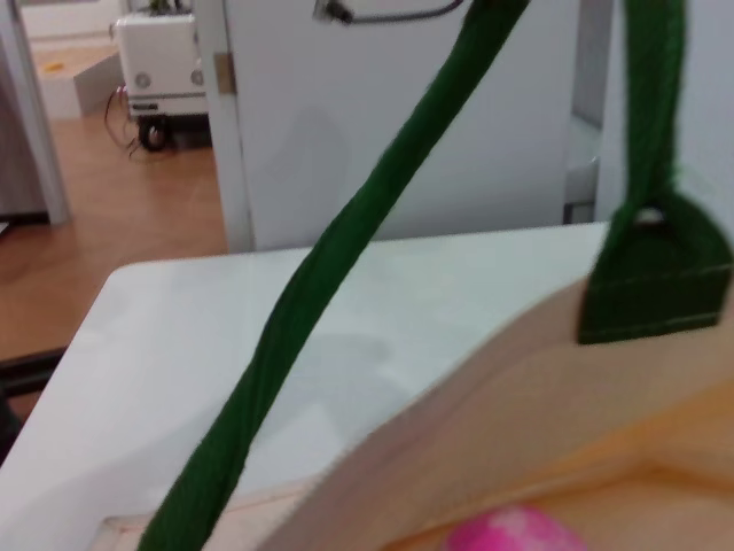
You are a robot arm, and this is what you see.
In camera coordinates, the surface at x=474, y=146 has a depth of 0.8 meters.
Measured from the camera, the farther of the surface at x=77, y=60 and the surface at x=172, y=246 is the surface at x=77, y=60.
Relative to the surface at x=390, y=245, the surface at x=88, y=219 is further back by 1.7 meters.
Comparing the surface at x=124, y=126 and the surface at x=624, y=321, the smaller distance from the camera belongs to the surface at x=624, y=321.
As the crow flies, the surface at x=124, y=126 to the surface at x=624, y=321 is 3.6 meters.
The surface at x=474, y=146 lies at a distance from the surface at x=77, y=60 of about 3.7 meters.
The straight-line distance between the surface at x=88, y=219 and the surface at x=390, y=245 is 2.0 meters.
